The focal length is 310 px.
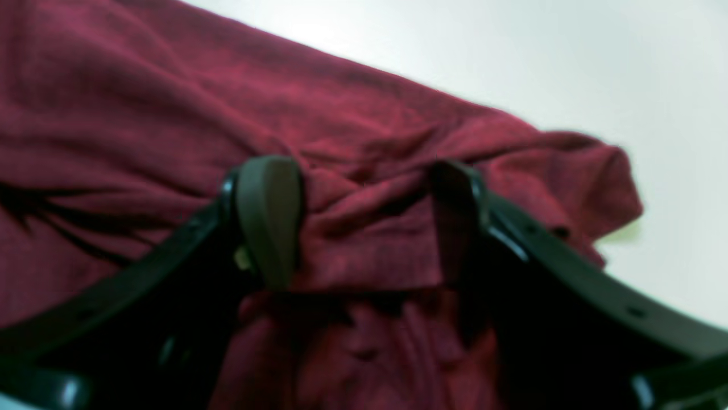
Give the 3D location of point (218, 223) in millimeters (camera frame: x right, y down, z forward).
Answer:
(-37, 5, 79)

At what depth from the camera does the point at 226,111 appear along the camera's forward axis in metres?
0.125

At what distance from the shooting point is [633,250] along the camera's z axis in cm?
13.8

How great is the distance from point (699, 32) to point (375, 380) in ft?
0.783

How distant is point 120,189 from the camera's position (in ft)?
0.391

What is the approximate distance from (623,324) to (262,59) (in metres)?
0.148

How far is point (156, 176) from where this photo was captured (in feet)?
0.396

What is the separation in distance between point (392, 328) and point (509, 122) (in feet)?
0.308

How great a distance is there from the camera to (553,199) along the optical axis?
12.0cm

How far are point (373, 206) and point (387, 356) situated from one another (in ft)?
0.179

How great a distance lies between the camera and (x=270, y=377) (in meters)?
0.109

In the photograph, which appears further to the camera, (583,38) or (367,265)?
(583,38)

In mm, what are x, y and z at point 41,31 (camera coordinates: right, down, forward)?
(-133, -71, 125)

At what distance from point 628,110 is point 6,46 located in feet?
0.931

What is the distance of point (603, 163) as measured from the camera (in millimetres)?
121

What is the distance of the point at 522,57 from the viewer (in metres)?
0.160

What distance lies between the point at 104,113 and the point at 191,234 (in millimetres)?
90

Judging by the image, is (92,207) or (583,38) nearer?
(92,207)

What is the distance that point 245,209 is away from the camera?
0.255 feet

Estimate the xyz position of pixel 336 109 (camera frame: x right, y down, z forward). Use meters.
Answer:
(-0.012, -0.040, 0.131)
